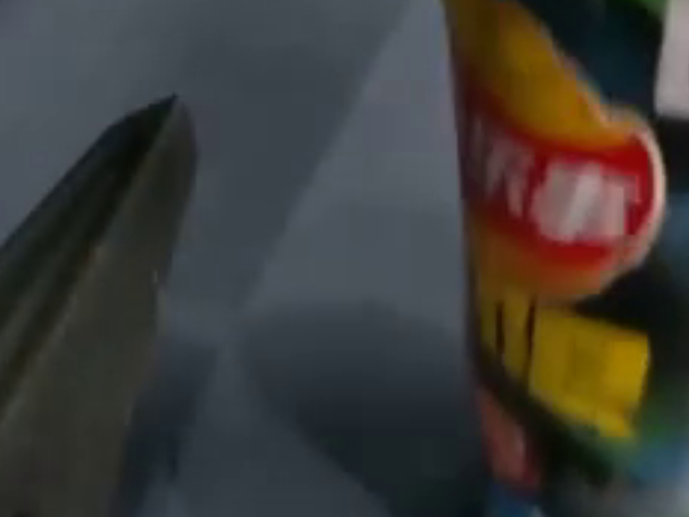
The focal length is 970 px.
depth of the point at 111,7
I need it in meters. Answer in JSON.
=> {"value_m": 0.398}
What's the spatial distance between the point at 230,22 and the point at 215,361, in meters? Answer in JSON.
=> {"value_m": 0.152}
When you look at this picture and think about how far things are from the camera, which would you say is nearer, the point at 230,22 or the point at 325,494? Answer in JSON.
=> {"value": "point at 325,494"}
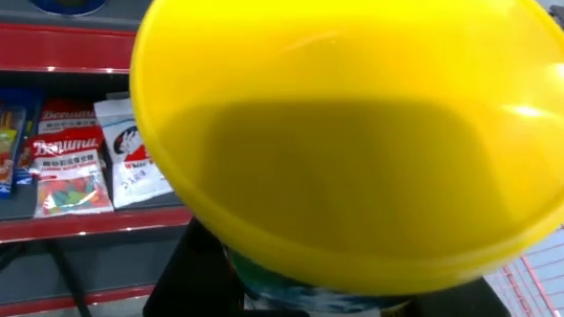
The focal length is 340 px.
depth of the point at 59,267
I need it in meters. Answer in JSON.
=> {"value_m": 0.916}
What's the spatial distance between the point at 19,107 and the point at 66,10, in meters? Answer in JSON.
=> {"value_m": 0.478}
When you look at this picture and think about how far things are from the camera, which would you say is nearer, the point at 55,281 or the point at 42,102? Answer in JSON.
=> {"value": "point at 42,102"}
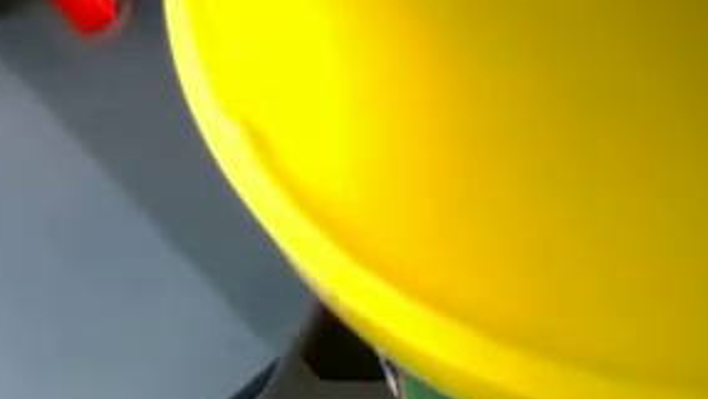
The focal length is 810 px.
depth of the point at 169,112
I need it in meters. Answer in JSON.
=> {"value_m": 0.315}
What's the spatial distance between the point at 149,60 and the point at 186,199, in meters? Answer in JSON.
=> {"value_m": 0.058}
